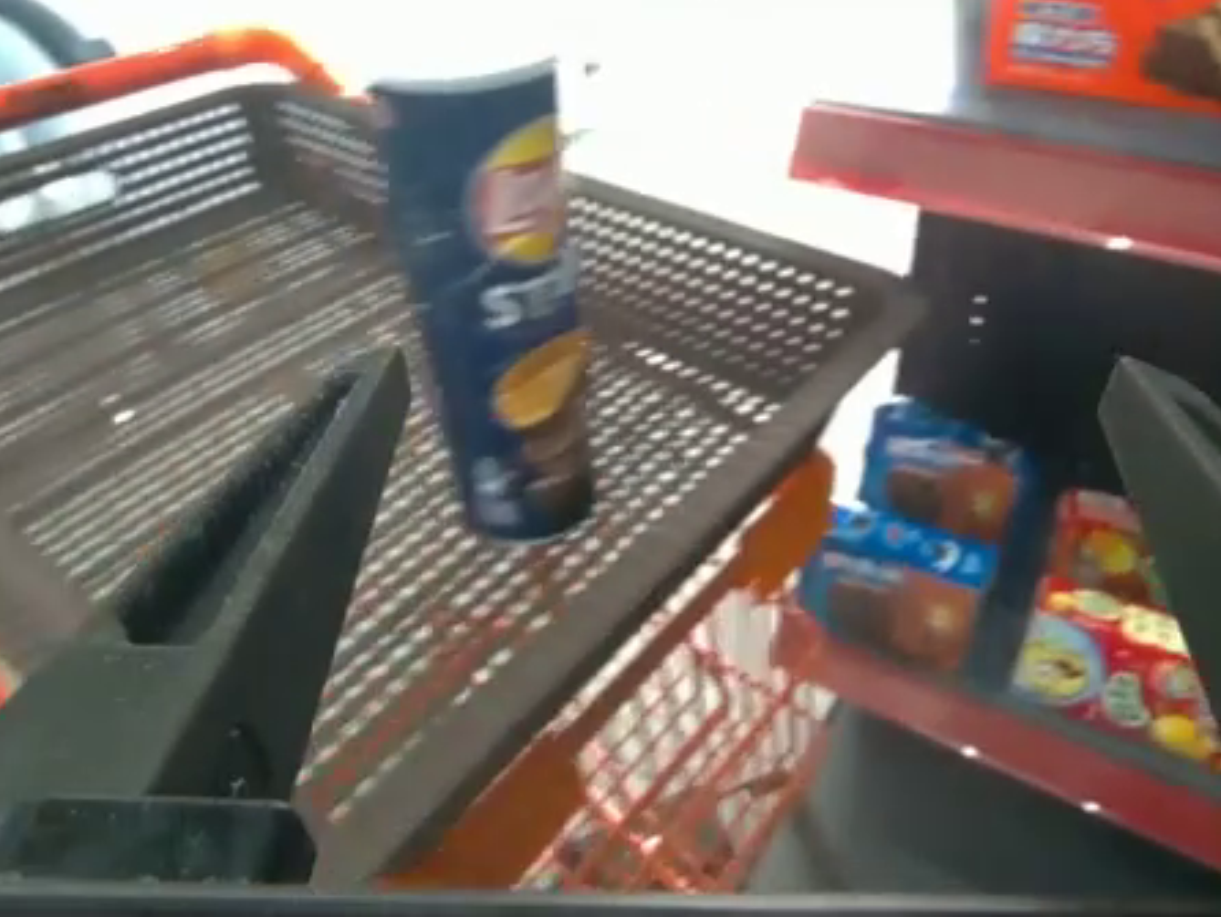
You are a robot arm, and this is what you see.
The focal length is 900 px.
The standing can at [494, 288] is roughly 5.5 cm across.
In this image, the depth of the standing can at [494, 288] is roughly 29.5 cm.
